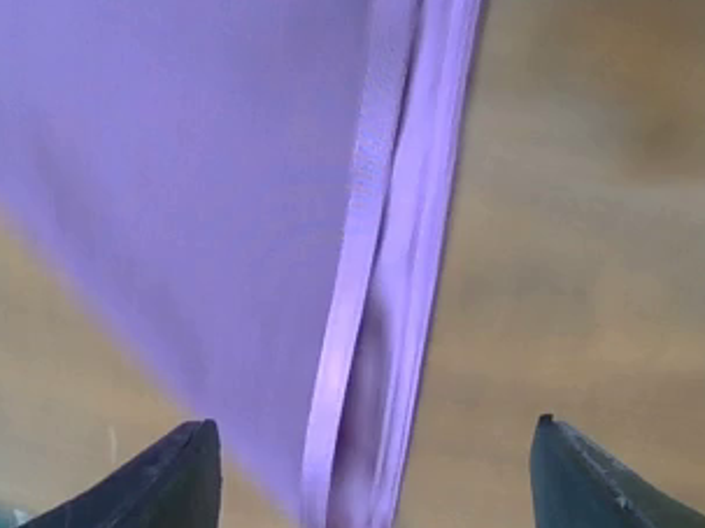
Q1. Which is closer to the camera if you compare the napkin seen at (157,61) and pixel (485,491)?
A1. the napkin seen at (157,61)

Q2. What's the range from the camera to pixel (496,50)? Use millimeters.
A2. 175 millimeters

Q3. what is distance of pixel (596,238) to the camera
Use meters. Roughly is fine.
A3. 0.19 meters

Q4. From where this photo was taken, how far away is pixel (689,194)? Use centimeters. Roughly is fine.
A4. 18 centimeters

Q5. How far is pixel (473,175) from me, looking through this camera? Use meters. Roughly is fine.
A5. 0.19 meters

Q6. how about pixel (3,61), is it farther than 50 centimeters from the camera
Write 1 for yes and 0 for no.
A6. 0

